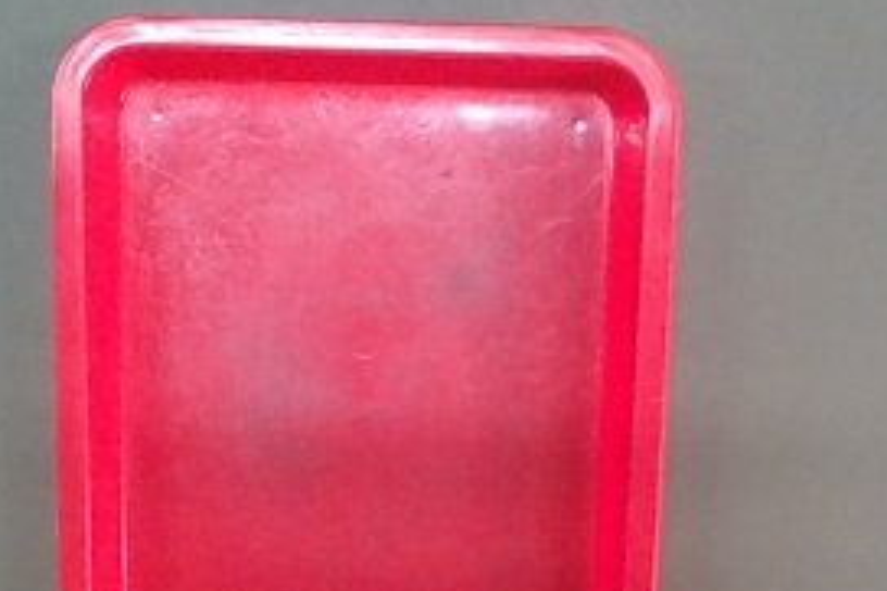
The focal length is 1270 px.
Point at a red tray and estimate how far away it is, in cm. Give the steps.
Location: (363, 256)
Opposite edges: (55, 393), (662, 402)
Apparent size = √((662 - 55)² + (402 - 393)²) = 607 px
Physical size ≈ 26.5 cm
Depth = focal length · physical size / apparent size = 1270 · 26.5 / 607 = 55.4 cm
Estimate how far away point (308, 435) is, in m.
0.580
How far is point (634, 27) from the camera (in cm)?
55.7
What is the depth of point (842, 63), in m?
0.560
